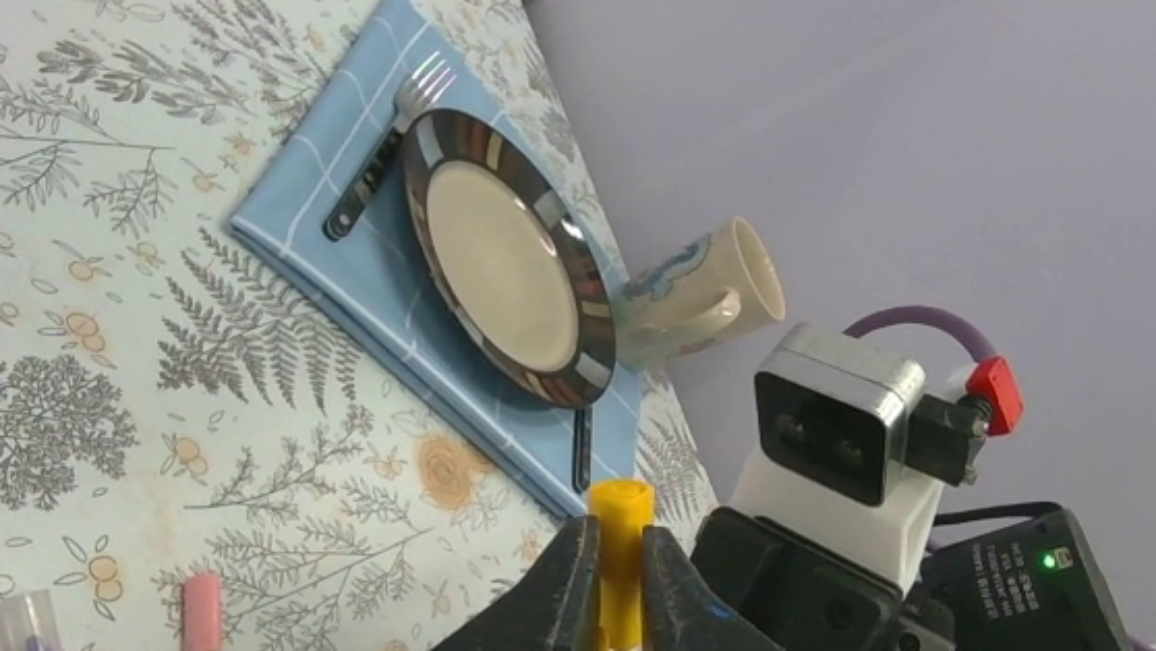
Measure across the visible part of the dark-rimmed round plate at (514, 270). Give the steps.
Actual size ≈ 21.8 cm
Edge pixels: (421, 116), (595, 398)
Size in pixels = √((595 - 421)² + (398 - 116)²) = 331 px
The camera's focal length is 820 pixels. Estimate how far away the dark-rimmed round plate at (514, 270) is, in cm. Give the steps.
Distance = focal length · actual size / size in pixels = 820 · 21.8 / 331 = 54.0 cm
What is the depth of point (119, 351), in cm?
31.7
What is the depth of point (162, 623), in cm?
29.4
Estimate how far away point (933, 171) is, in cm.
71.6
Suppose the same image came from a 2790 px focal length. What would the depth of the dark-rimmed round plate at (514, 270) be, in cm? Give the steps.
Distance = focal length · actual size / size in pixels = 2790 · 21.8 / 331 = 183.8 cm
